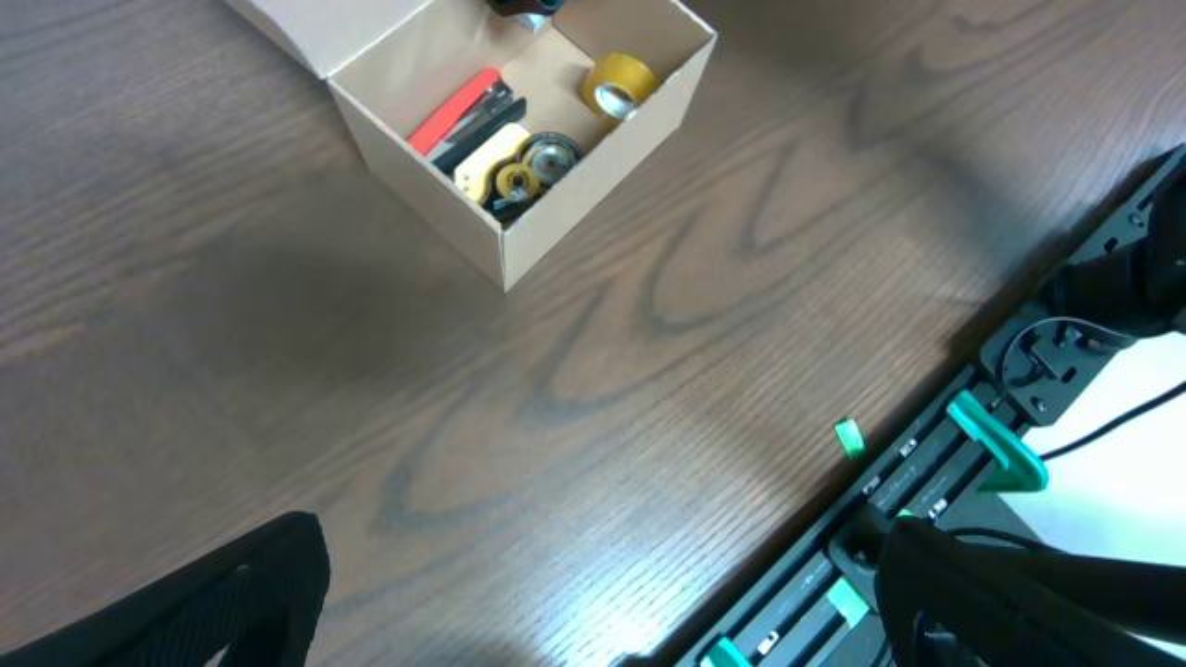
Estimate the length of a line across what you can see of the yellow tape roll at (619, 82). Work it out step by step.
Physical size ≈ 4.9 cm
Edge pixels: (594, 110), (641, 63)
Apparent size = sqrt((641 - 594)^2 + (110 - 63)^2) = 66 px
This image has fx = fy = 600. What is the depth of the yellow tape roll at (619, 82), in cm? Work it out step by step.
Distance = focal length * physical size / apparent size = 600 * 4.9 / 66 = 44.5 cm
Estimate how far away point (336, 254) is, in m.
0.41
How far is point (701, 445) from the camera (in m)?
0.40
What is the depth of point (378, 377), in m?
0.39
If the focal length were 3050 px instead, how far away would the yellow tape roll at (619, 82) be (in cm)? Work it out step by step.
Distance = focal length * physical size / apparent size = 3050 * 4.9 / 66 = 226.4 cm
